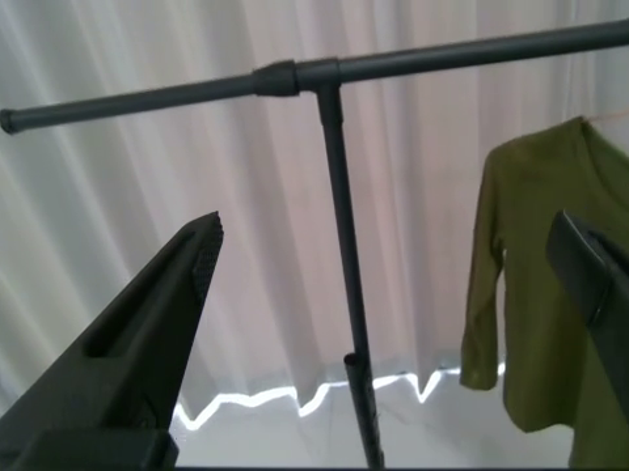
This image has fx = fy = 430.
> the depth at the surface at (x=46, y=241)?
1.20 meters
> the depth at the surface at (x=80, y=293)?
1.27 meters
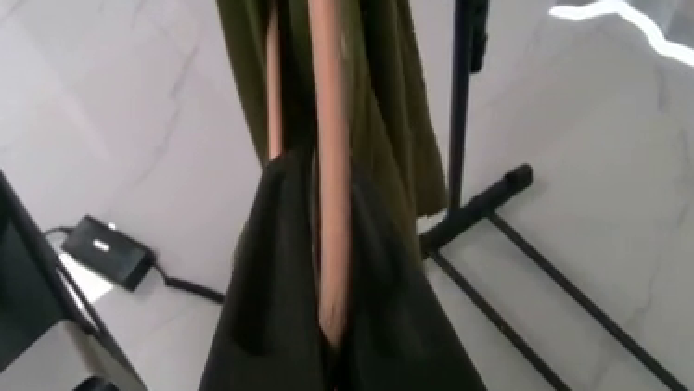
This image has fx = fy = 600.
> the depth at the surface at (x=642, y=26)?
1.44 meters
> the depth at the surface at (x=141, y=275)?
1.20 meters
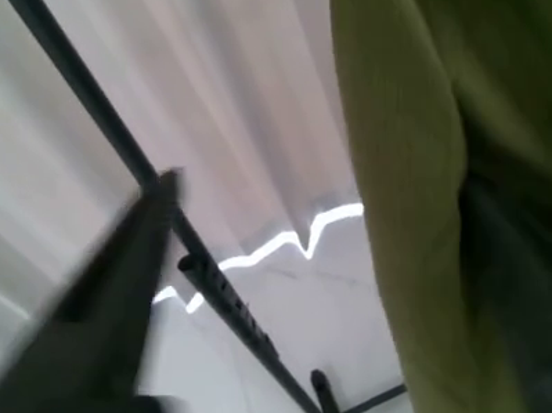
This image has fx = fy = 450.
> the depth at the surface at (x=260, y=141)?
1.20 meters
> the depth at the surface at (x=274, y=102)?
1.16 meters
